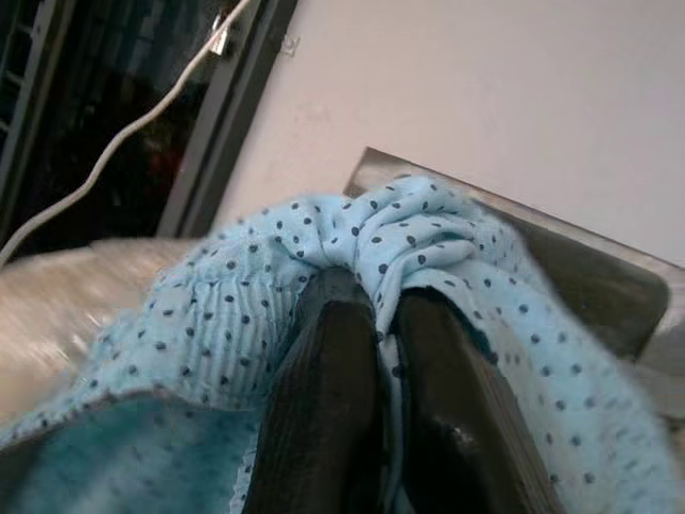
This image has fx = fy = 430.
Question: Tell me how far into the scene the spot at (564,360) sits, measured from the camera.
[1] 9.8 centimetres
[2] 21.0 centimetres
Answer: 1

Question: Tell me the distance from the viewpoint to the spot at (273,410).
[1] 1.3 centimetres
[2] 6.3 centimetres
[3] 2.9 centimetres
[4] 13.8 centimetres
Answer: 2

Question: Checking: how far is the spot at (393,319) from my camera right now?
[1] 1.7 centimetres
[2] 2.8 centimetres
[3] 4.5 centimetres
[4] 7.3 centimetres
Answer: 4

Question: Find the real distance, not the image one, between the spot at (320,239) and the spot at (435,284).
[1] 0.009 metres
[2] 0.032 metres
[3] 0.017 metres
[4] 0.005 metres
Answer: 2

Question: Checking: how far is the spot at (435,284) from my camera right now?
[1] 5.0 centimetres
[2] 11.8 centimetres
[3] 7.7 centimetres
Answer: 3

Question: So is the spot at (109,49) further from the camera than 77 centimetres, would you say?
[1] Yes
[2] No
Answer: 1

